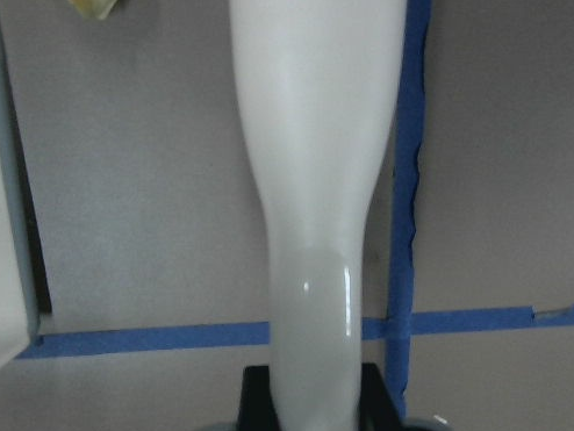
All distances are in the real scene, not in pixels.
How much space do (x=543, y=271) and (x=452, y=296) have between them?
3.7 centimetres

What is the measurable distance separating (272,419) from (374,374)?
0.035 meters

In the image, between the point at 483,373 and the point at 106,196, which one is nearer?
the point at 106,196

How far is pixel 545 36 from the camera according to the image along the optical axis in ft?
0.612

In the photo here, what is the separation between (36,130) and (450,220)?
0.152m

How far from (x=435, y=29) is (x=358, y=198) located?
0.281 ft

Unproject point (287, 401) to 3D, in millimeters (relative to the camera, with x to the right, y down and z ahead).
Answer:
(0, 45, 132)

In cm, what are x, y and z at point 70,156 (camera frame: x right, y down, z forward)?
(-7.5, -2.1, 18.5)

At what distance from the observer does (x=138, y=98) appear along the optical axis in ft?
0.594

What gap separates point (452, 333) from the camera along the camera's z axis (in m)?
0.219

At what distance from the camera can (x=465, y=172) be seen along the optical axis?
0.652 ft

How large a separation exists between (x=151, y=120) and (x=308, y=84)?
0.081 meters

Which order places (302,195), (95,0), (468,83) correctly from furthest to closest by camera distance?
(468,83) > (95,0) > (302,195)

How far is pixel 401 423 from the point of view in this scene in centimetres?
12.4

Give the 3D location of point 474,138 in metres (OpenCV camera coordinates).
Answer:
(0.068, -0.028, 0.195)

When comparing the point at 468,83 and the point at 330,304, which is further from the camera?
the point at 468,83

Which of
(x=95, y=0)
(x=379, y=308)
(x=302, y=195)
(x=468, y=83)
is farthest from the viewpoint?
(x=379, y=308)

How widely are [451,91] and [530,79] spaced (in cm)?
2.9

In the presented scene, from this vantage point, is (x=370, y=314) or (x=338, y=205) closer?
(x=338, y=205)

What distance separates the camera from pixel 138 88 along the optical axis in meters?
0.180

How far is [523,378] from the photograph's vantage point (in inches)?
8.98

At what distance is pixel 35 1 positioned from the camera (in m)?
0.169

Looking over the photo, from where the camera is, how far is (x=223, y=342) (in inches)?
8.31
